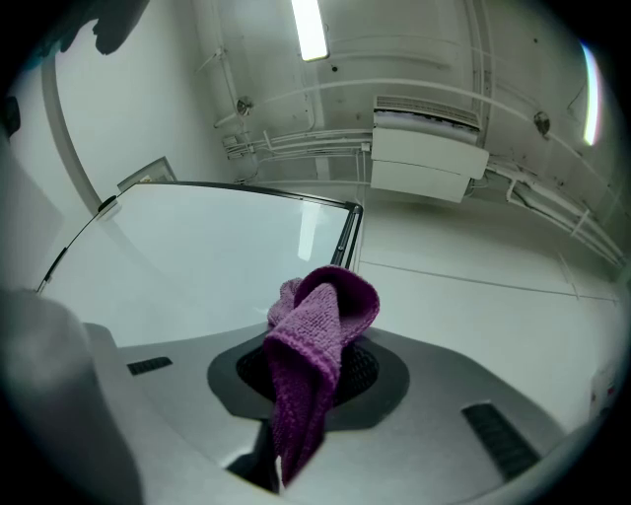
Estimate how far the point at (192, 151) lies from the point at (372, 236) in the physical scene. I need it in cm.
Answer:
Approximately 210.5 cm
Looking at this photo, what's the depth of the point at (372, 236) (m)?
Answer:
Approximately 1.098 m
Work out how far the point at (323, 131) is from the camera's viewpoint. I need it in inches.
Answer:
Approximately 49.6 in
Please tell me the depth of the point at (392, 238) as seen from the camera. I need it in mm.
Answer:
Approximately 1049 mm
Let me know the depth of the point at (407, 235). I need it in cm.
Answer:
Approximately 104.6 cm
